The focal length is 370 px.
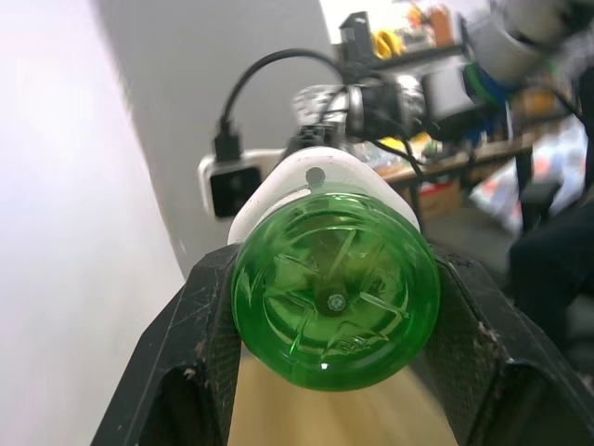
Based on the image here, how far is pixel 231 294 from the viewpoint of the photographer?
0.076m

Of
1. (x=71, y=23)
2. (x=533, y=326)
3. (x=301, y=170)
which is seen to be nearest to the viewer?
(x=533, y=326)

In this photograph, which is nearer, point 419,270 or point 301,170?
point 419,270

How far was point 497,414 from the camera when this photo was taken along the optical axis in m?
0.061

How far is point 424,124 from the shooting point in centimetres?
32.4

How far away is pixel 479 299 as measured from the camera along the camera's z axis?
0.065m

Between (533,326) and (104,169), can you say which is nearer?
(533,326)

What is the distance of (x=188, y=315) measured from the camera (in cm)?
6.5

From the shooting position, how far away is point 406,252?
0.243 ft

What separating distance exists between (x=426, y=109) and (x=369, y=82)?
0.056 m

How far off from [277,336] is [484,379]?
1.51 inches

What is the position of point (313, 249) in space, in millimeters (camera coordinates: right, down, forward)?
(4, 6, 76)

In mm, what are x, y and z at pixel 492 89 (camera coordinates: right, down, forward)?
(160, -104, 294)

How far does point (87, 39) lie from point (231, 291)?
0.629m

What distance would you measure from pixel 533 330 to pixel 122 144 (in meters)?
0.582

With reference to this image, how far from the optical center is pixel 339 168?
0.359 ft

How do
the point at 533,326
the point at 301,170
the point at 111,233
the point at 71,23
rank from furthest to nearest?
1. the point at 71,23
2. the point at 111,233
3. the point at 301,170
4. the point at 533,326

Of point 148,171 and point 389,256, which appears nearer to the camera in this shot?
point 389,256

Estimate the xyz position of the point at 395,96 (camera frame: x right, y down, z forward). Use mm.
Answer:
(85, -103, 309)

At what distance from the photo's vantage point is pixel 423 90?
31.4 centimetres

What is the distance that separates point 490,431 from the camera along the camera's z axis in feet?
0.206

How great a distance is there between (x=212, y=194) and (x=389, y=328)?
0.692 ft

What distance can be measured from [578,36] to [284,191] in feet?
0.855
